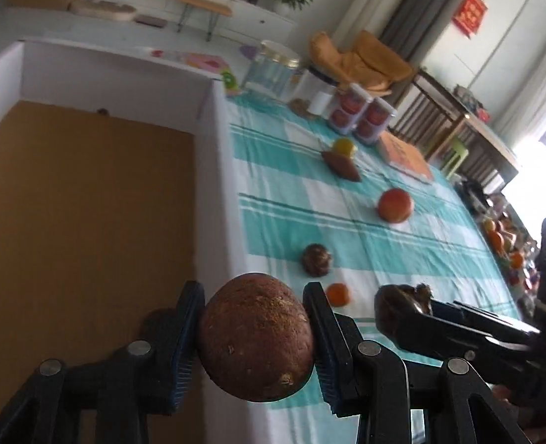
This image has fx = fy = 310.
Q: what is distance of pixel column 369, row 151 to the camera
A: 72.9 cm
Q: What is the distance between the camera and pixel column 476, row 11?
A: 171.1 cm
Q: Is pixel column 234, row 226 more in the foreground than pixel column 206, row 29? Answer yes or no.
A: Yes
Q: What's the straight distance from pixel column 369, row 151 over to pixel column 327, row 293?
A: 49.4 cm
